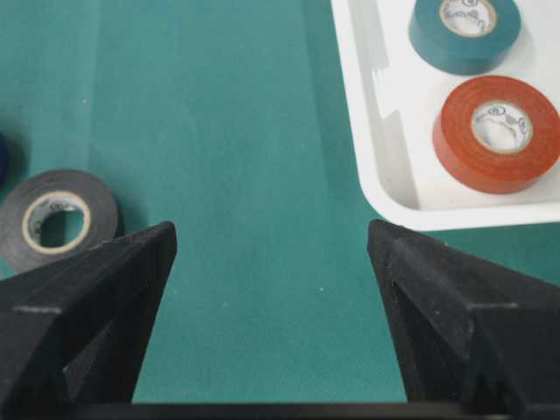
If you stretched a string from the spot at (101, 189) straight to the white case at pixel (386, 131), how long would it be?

17.6 cm

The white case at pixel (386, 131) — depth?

35.6 cm

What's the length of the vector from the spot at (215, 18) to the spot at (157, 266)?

29.4 cm

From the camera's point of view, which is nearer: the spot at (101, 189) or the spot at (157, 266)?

the spot at (157, 266)

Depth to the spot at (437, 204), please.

33.7 cm

